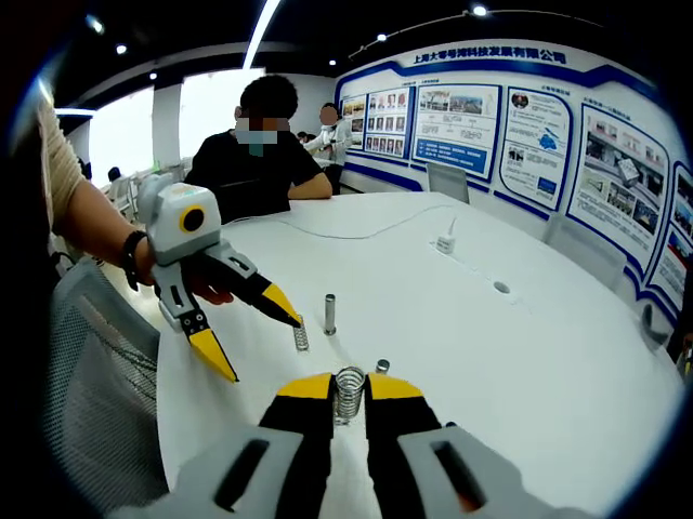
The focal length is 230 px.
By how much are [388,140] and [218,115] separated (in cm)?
311.5

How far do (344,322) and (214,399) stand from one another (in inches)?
7.66

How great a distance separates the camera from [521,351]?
254 millimetres

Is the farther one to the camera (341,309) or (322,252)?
(322,252)

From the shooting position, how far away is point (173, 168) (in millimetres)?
2912

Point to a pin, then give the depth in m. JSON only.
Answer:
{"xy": [381, 367], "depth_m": 0.180}

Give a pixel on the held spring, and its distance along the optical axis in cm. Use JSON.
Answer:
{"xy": [347, 395], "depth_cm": 11.4}

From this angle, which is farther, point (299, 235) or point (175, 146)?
point (175, 146)

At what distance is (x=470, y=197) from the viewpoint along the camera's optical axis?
2.15 metres

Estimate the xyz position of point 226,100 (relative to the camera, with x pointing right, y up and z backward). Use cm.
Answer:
(-228.2, 306.8, -288.1)

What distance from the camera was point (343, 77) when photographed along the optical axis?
350.6 centimetres

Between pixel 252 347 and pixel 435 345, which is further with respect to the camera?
pixel 435 345

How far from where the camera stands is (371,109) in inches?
123.45

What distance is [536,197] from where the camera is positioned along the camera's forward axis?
4.797ft

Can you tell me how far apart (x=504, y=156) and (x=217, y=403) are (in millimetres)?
2474

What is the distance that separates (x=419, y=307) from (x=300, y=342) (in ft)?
0.61

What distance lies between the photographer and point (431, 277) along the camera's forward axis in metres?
0.41

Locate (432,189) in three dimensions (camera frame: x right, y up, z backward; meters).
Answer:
(0.557, 0.525, -1.425)

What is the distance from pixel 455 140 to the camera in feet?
6.77
